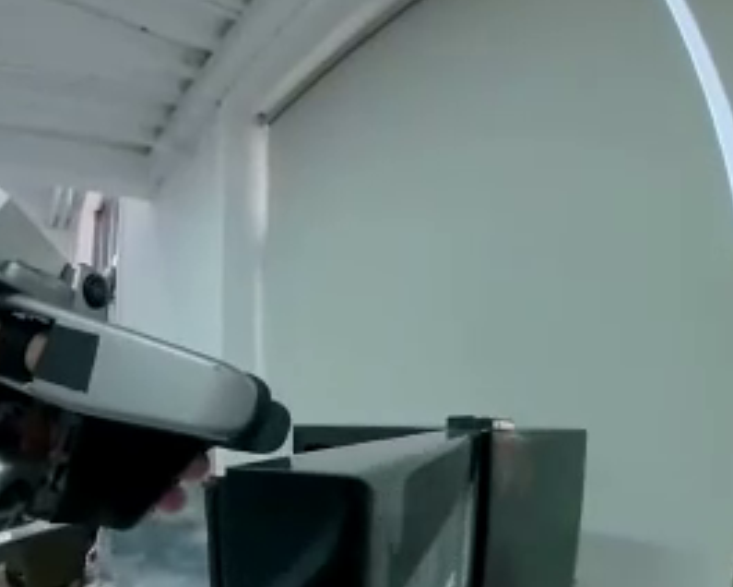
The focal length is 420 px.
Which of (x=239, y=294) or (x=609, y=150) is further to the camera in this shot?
(x=239, y=294)

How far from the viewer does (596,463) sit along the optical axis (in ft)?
2.84

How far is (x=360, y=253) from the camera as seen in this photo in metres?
1.56

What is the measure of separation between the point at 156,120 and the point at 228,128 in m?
0.79

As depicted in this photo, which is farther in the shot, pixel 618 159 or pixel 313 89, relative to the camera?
pixel 313 89

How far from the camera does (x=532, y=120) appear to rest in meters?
1.17

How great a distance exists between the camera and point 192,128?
7.894 ft

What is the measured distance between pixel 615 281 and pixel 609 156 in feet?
1.00

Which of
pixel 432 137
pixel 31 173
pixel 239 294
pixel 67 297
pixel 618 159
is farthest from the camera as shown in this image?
pixel 31 173

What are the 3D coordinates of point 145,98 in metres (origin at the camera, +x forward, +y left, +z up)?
(2.343, 1.218, 1.223)

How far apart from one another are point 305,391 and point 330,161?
3.062ft

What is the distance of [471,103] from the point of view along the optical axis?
52.07 inches

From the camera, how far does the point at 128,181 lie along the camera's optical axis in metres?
2.77

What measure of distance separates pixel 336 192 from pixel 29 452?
165.0 cm

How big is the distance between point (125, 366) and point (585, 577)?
1.10 m

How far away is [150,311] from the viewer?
269.3 cm

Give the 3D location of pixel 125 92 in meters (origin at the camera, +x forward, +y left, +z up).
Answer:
(2.262, 1.298, 1.245)

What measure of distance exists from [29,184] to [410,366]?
2683mm

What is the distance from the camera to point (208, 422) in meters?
0.11

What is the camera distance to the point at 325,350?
161.0cm

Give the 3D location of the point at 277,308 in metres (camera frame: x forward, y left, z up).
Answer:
(1.884, 0.391, -0.058)

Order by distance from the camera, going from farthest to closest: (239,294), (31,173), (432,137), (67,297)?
(31,173)
(239,294)
(432,137)
(67,297)

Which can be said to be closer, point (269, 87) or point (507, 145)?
point (507, 145)
